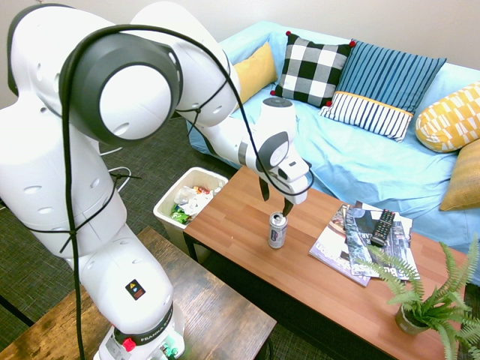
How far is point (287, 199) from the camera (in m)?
0.80
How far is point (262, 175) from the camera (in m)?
0.84
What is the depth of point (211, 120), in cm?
45.1
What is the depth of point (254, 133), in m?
0.63
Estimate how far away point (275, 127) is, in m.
0.64
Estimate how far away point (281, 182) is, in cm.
77.8
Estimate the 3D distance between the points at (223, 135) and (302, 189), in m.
0.24
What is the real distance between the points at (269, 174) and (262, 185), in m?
0.09
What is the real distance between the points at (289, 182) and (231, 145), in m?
0.18
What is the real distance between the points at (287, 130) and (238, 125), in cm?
11.1
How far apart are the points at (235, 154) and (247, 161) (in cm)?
3.5
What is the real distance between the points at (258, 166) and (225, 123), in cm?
12.5
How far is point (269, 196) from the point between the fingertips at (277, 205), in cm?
4.1
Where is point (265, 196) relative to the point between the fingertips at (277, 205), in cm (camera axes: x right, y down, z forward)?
-3.5, -2.9, 1.1
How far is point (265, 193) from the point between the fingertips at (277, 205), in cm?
4.9
